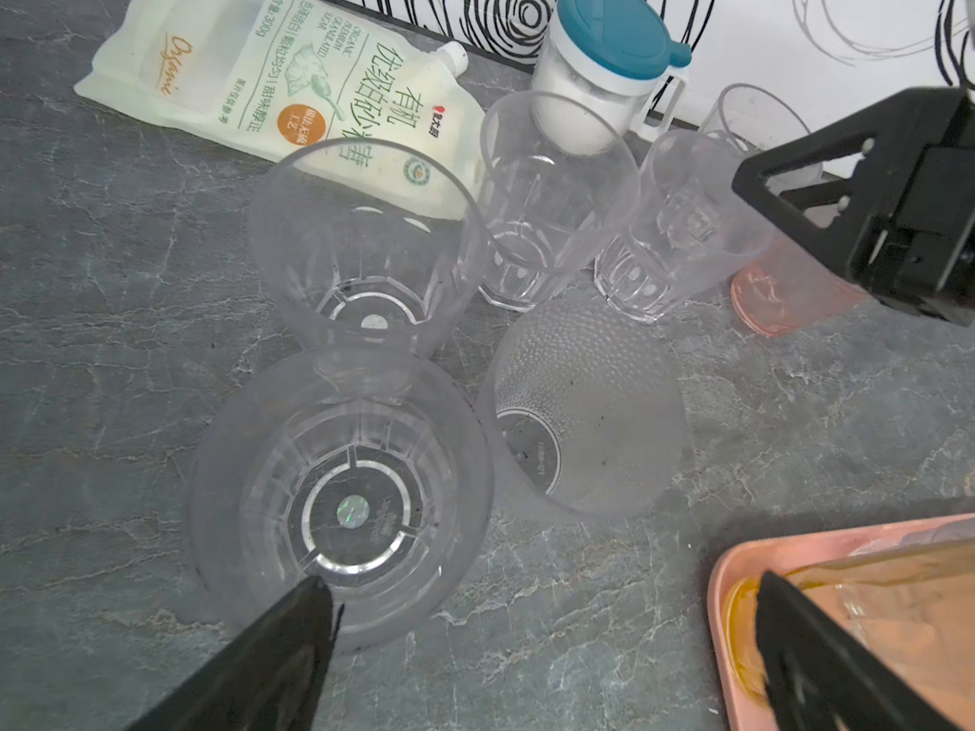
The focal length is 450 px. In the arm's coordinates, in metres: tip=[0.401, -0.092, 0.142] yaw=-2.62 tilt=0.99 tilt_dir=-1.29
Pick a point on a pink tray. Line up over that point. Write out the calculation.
Pink tray: at (787, 554)
Where the gripper would land: (440, 595)
Error right in the picture: about 0.208 m
Error up in the picture: about 0.018 m
Picture right, in the arm's axes = (cos(yaw), sin(yaw)) = (cos(-2.62), sin(-2.62)) = (-0.867, -0.498)
Picture up, in the arm's axes = (-sin(yaw), cos(yaw)) = (0.498, -0.867)
Move = error right * picture right + error up * picture up = 0.208 * (-0.867, -0.498) + 0.018 * (0.498, -0.867) = (-0.171, -0.119) m
Goal = tip + move = (0.401, -0.092) + (-0.171, -0.119) = (0.230, -0.211) m
Length of the move = sqrt((-0.171)^2 + (-0.119)^2) = 0.208 m
Lined up already (within 0.02 m)? 0.208 >= 0.02, so no
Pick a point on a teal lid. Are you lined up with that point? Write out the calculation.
Teal lid: at (611, 24)
Where the gripper would land: (440, 595)
Error right in the picture: about 0.069 m
Error up in the picture: about 0.312 m
Picture right, in the arm's axes = (cos(yaw), sin(yaw)) = (cos(-2.62), sin(-2.62)) = (-0.867, -0.498)
Picture up, in the arm's axes = (-sin(yaw), cos(yaw)) = (0.498, -0.867)
Move = error right * picture right + error up * picture up = 0.069 * (-0.867, -0.498) + 0.312 * (0.498, -0.867) = (0.096, -0.305) m
Goal = tip + move = (0.401, -0.092) + (0.096, -0.305) = (0.497, -0.397) m
Length of the move = sqrt(0.096^2 + (-0.305)^2) = 0.320 m
Lined up (within 0.02 m)? 0.320 >= 0.02, so no
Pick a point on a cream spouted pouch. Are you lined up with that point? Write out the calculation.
Cream spouted pouch: at (236, 61)
Where the gripper would land: (440, 595)
Error right in the picture: about -0.147 m
Error up in the picture: about 0.262 m
Picture right, in the arm's axes = (cos(yaw), sin(yaw)) = (cos(-2.62), sin(-2.62)) = (-0.867, -0.498)
Picture up, in the arm's axes = (-sin(yaw), cos(yaw)) = (0.498, -0.867)
Move = error right * picture right + error up * picture up = -0.147 * (-0.867, -0.498) + 0.262 * (0.498, -0.867) = (0.258, -0.154) m
Goal = tip + move = (0.401, -0.092) + (0.258, -0.154) = (0.659, -0.246) m
Length of the move = sqrt(0.258^2 + (-0.154)^2) = 0.300 m
Lined up (within 0.02 m)? 0.300 >= 0.02, so no
